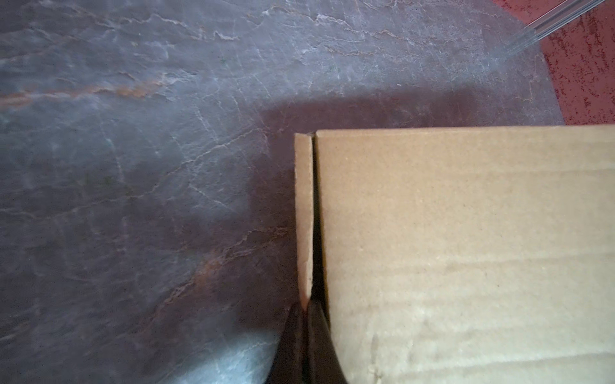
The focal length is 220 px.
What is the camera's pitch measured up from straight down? ~29 degrees
